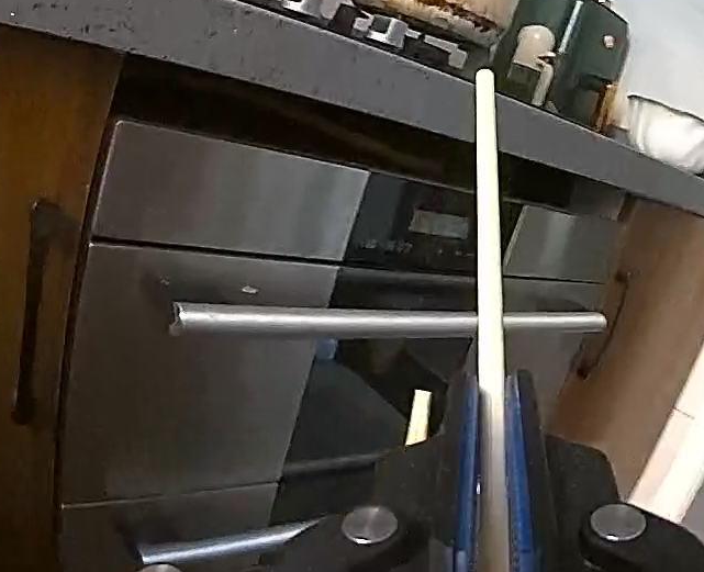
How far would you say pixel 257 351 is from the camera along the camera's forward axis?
0.512m

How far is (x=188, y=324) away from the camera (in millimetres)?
408

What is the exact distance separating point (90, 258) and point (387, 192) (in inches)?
9.17

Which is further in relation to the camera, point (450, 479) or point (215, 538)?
point (215, 538)

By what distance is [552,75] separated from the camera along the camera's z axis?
110.9 cm

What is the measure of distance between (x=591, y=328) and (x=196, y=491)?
0.438m

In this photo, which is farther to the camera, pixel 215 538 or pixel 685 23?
pixel 685 23

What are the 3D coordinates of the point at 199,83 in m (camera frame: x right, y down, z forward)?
(-0.105, -0.131, 0.430)

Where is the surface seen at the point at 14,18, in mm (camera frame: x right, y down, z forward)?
(-176, -127, 291)

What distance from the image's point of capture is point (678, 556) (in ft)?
0.218

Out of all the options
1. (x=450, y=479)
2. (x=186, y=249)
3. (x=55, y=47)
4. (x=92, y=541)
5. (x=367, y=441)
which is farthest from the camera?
(x=367, y=441)

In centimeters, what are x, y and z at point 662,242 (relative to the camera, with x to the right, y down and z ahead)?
(40.7, -5.5, 82.1)

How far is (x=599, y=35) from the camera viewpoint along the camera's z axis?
110.3cm

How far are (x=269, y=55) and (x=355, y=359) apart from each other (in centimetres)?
28.1

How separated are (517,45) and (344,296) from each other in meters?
0.769

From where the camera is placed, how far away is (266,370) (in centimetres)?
52.4

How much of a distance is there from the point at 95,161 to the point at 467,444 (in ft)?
1.125

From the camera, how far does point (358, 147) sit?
0.510 m

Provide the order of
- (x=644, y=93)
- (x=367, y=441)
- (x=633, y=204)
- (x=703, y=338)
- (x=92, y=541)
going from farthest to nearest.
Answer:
(x=644, y=93) → (x=703, y=338) → (x=633, y=204) → (x=367, y=441) → (x=92, y=541)

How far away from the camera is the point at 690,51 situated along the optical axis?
1089mm

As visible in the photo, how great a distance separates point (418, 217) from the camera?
1.807 feet

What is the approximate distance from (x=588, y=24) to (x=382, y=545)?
47.25 inches

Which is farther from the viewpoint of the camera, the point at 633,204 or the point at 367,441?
the point at 633,204
